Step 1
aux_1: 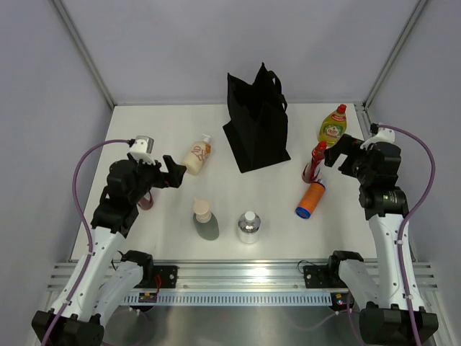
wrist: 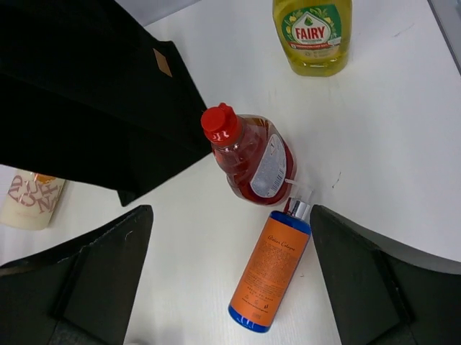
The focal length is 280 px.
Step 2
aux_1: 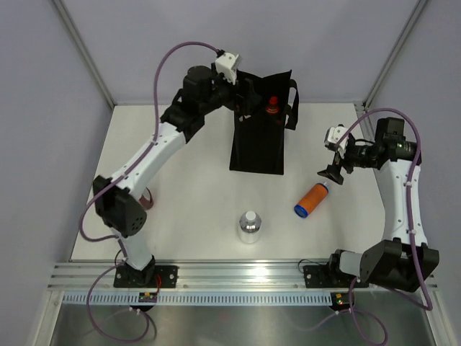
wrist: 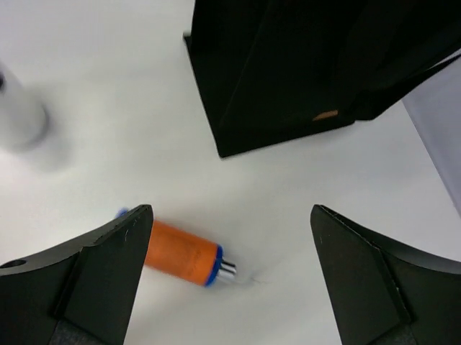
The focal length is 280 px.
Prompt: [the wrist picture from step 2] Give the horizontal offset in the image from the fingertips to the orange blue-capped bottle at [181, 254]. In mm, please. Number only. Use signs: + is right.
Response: -59

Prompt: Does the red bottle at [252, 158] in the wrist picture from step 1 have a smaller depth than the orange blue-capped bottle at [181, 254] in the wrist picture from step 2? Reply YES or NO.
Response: YES

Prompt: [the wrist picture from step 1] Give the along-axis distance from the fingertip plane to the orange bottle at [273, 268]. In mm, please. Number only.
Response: 44

